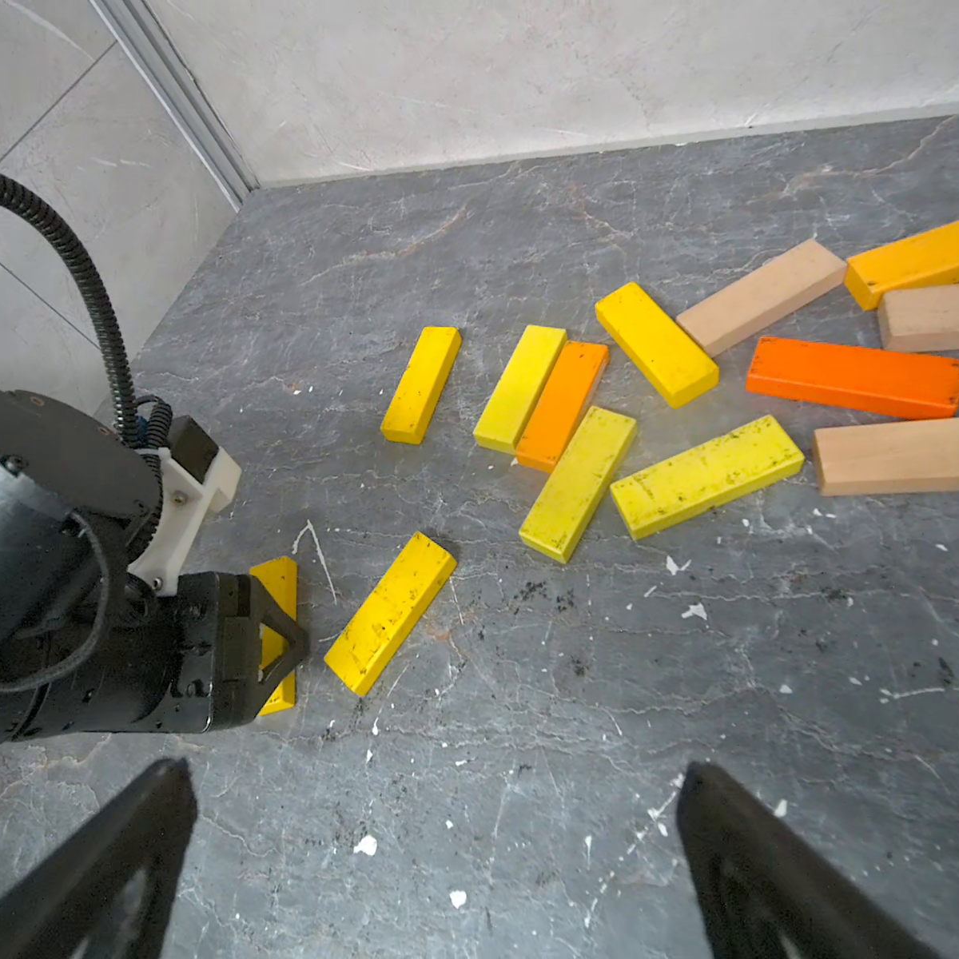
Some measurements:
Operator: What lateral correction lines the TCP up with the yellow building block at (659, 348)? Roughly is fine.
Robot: 13 cm to the right
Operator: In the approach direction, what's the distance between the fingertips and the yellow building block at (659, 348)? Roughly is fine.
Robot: 27 cm
